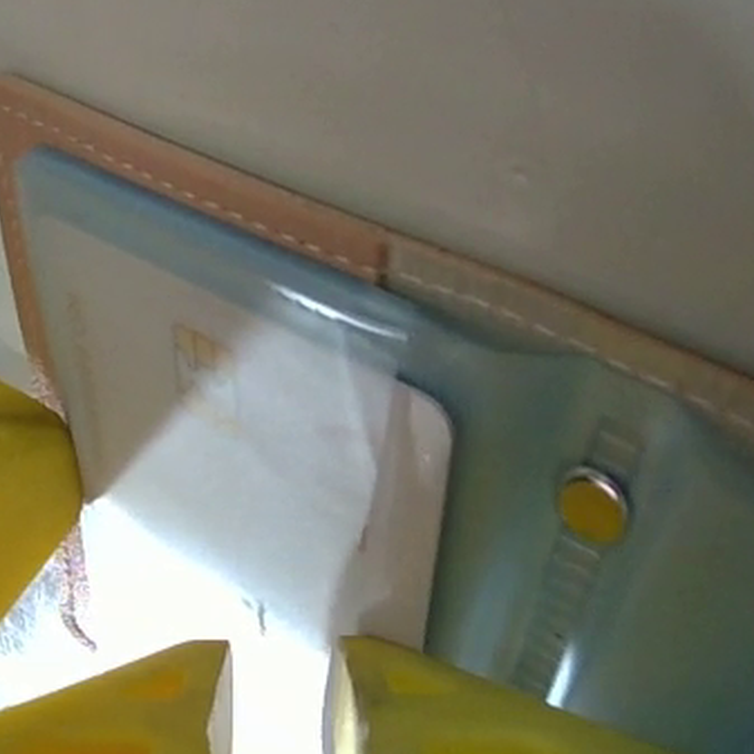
the round brass-coloured snap sideways correction = right by 2 cm
fingertip-to-credit card distance = 2 cm
the round brass-coloured snap depth = 7 cm
